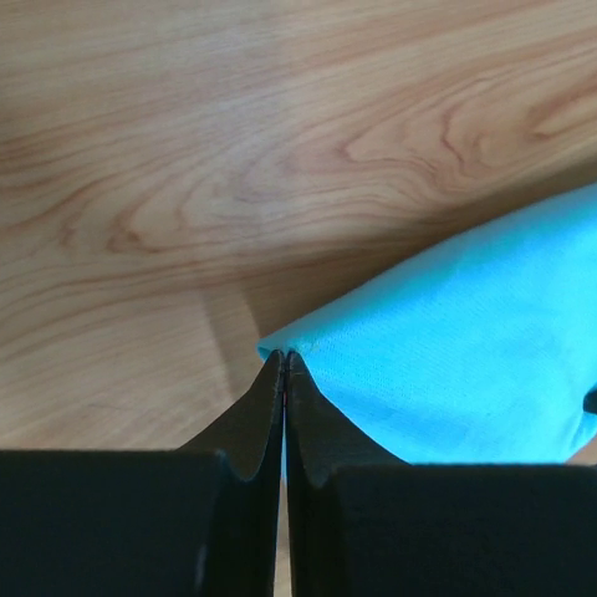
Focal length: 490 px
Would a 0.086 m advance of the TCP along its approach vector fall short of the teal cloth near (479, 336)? No.
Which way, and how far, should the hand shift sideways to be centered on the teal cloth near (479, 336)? It's 3.3 in to the right.
